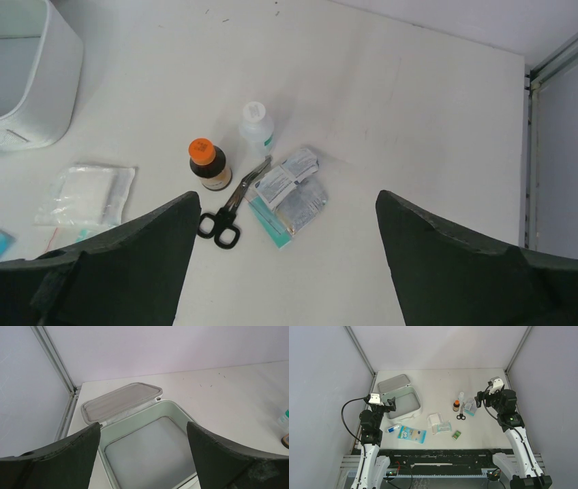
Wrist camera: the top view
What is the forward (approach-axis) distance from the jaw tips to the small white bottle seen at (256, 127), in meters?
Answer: 0.182 m.
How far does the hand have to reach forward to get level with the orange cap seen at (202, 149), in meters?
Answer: 0.142 m.
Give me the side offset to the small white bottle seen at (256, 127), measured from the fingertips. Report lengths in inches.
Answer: Left: 1.6 in.
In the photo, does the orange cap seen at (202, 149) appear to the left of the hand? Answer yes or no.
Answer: Yes.
